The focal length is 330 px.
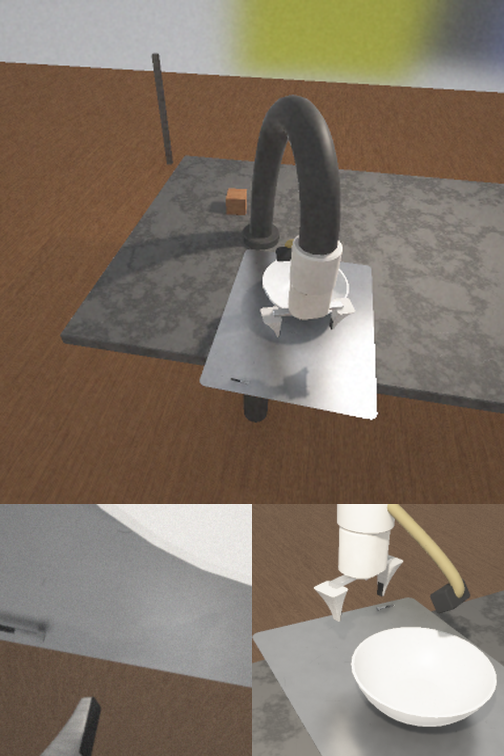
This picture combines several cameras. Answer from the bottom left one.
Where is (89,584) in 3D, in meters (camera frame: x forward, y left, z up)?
(0.178, 0.017, 0.023)

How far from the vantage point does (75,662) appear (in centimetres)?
191.7

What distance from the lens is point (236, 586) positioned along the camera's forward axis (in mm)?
161

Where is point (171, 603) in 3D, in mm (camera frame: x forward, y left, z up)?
(179, -25, 14)

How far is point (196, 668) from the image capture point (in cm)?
22.9

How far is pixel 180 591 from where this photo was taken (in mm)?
171

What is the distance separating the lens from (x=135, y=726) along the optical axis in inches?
101.30

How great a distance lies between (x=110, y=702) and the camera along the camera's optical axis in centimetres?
227.2

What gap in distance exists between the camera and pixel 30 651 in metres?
1.880

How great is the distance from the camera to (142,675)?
193.7 cm

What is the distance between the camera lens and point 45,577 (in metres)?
0.180
